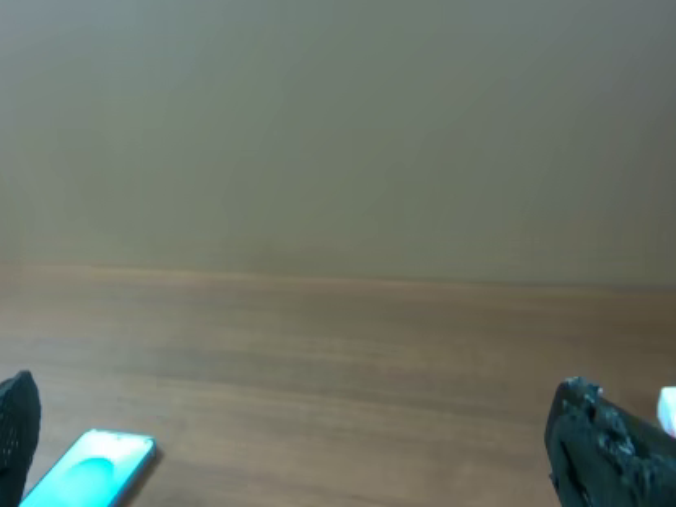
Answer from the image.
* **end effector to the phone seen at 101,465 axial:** 0.208 meters
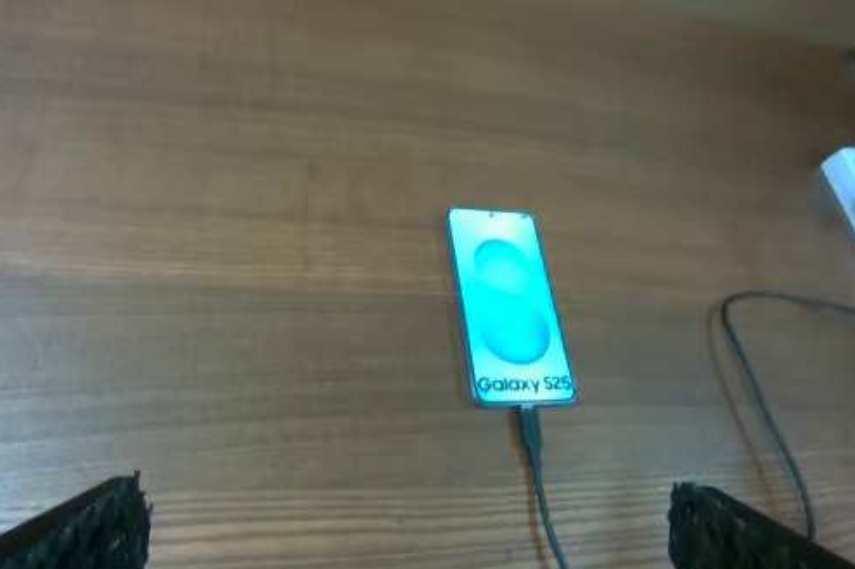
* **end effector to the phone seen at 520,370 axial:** 0.233 meters
